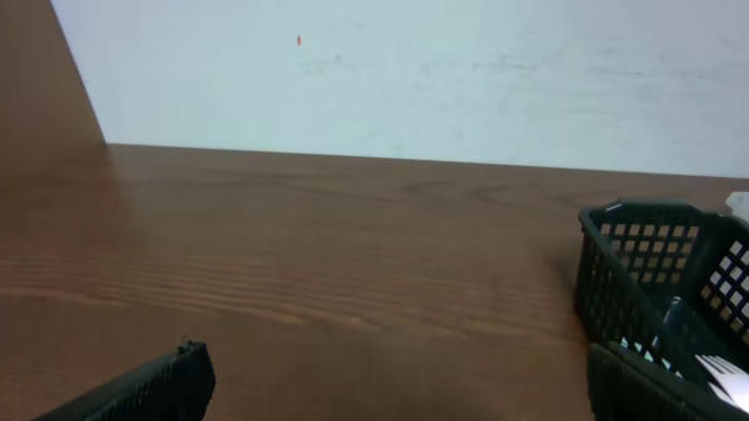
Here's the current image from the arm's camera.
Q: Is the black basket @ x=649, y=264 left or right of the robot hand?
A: right
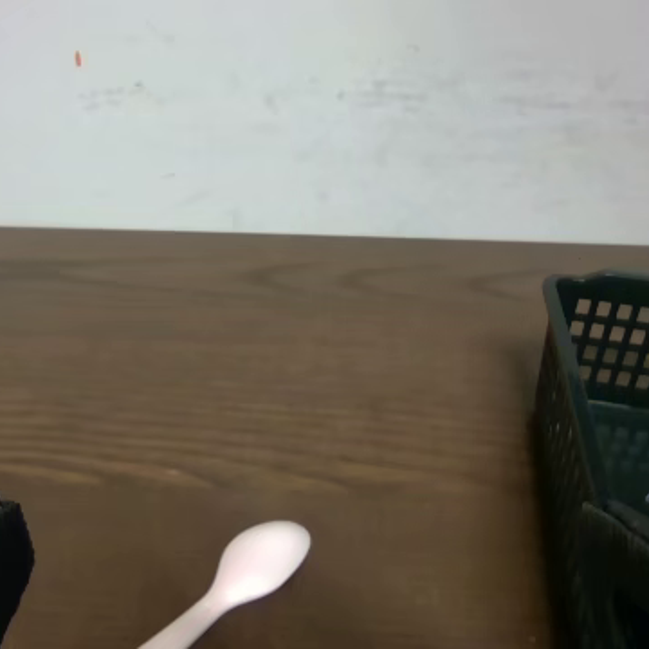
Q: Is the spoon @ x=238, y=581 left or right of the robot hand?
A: left
